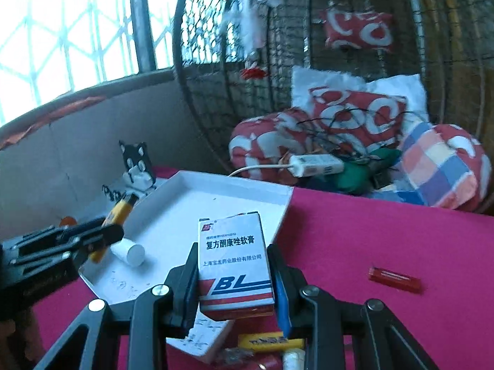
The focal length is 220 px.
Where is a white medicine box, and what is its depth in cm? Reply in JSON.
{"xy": [234, 264], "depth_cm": 9.4}
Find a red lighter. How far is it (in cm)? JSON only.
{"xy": [395, 279], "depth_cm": 20.8}
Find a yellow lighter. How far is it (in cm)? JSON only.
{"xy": [270, 341], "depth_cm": 18.6}
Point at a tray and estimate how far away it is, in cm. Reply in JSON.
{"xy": [154, 239], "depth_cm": 35.5}
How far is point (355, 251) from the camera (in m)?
0.275
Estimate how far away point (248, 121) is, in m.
0.545
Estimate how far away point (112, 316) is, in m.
0.063
